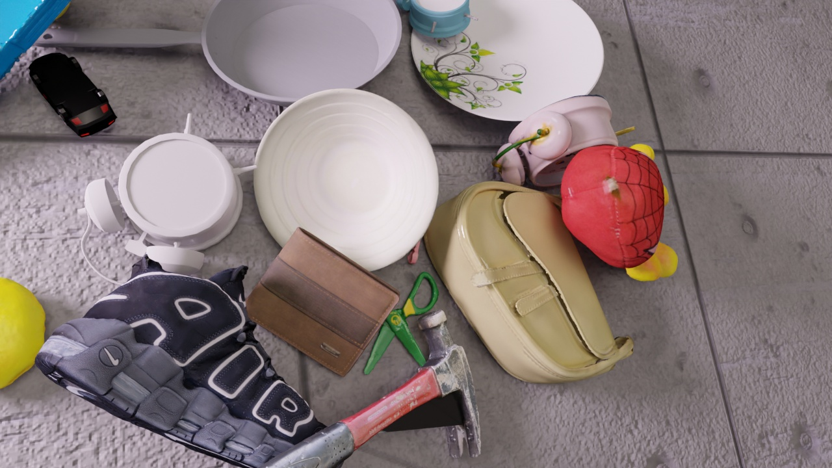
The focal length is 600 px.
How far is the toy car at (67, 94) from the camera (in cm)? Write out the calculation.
Edges: (41, 56), (102, 130)
True span ≈ 8.9 cm
Apparent span = sqrt((102 - 41)^2 + (130 - 56)^2) = 96 px
Distance from the camera = focal length * true span / apparent span = 600 * 8.9 / 96 = 55.6 cm
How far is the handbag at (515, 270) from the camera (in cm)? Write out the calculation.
Edges: (474, 184), (577, 380)
True span ≈ 23.4 cm
Apparent span = sqrt((577 - 474)^2 + (380 - 184)^2) = 221 px
Distance from the camera = focal length * true span / apparent span = 600 * 23.4 / 221 = 63.5 cm
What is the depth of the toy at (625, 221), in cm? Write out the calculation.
Edges: (637, 144), (637, 280)
True span ≈ 14.5 cm
Apparent span = 280 - 144 = 136 px
Distance from the camera = focal length * true span / apparent span = 600 * 14.5 / 136 = 64.0 cm
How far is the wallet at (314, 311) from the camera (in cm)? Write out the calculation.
Edges: (267, 268), (373, 338)
True span ≈ 12.0 cm
Apparent span = sqrt((373 - 267)^2 + (338 - 268)^2) = 127 px
Distance from the camera = focal length * true span / apparent span = 600 * 12.0 / 127 = 56.7 cm
